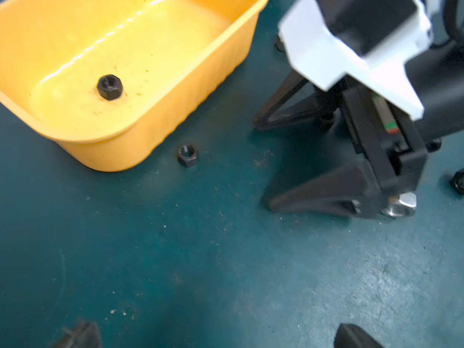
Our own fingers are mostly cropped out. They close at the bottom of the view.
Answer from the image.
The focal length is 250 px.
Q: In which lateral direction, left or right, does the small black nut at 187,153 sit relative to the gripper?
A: left
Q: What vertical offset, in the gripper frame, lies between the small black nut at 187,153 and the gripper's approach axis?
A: 1.7 cm up
